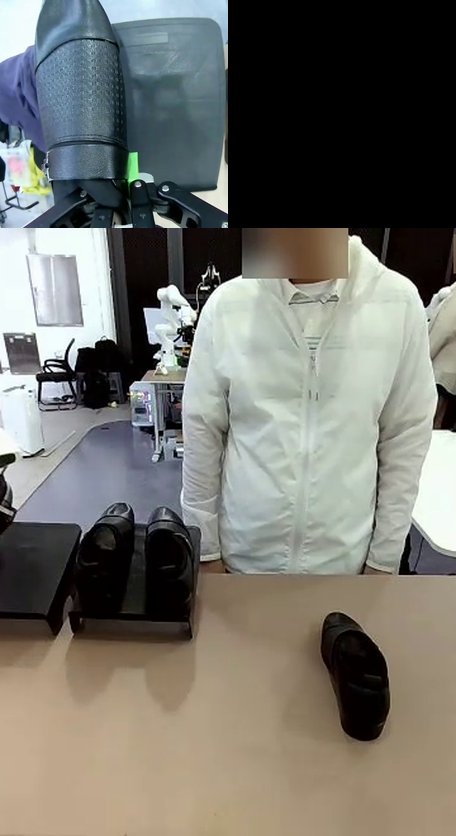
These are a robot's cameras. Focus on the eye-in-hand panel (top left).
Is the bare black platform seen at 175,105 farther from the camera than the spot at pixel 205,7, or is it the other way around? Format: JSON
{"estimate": "spot at pixel 205,7"}
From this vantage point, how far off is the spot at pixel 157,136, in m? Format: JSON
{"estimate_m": 0.228}
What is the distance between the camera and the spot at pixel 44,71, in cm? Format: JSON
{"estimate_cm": 11.8}
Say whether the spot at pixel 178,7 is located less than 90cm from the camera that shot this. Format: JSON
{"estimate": false}
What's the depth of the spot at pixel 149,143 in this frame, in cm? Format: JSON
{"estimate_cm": 23.2}
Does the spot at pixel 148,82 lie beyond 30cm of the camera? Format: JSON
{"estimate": false}
